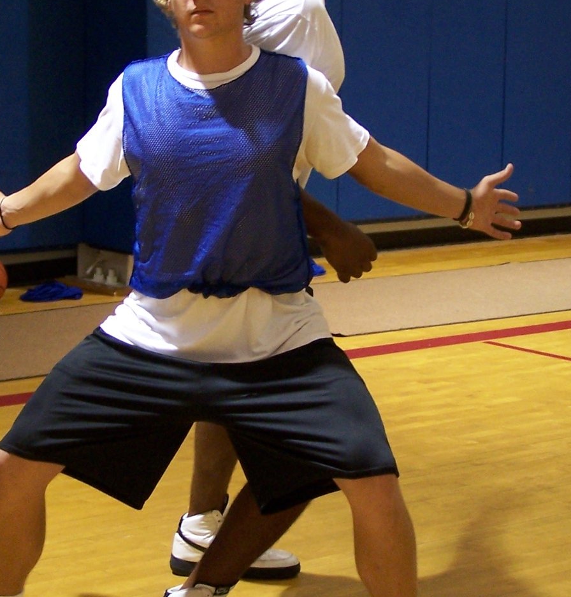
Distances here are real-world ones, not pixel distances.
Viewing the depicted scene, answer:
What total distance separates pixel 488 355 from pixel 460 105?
10.5 feet

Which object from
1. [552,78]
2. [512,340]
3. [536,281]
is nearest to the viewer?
[512,340]

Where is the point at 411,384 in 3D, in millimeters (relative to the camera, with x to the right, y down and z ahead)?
(488, 330, 5990)

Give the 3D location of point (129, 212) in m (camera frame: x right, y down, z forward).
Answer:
(-0.78, -0.43, 7.74)

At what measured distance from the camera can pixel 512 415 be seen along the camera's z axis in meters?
5.57

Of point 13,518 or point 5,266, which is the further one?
point 5,266

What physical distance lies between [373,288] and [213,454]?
425 centimetres

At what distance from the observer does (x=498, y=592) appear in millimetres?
3827

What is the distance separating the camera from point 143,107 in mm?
3043

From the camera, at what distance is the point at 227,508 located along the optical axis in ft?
13.6

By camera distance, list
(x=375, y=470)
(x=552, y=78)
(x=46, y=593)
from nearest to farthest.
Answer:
1. (x=375, y=470)
2. (x=46, y=593)
3. (x=552, y=78)

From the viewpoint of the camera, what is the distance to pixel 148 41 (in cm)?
753

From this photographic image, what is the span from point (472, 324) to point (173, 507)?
9.78 feet

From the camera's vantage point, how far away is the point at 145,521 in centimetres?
431

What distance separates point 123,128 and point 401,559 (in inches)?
39.5

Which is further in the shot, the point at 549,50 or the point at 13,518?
the point at 549,50

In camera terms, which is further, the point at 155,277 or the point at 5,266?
the point at 5,266

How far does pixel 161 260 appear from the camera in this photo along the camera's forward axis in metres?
3.06

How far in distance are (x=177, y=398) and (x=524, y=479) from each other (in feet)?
6.71

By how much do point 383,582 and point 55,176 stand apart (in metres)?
1.05

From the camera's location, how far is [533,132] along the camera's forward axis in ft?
32.1

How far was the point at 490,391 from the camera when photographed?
593cm

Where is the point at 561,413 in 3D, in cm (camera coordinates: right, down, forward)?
(99, 41, 561)
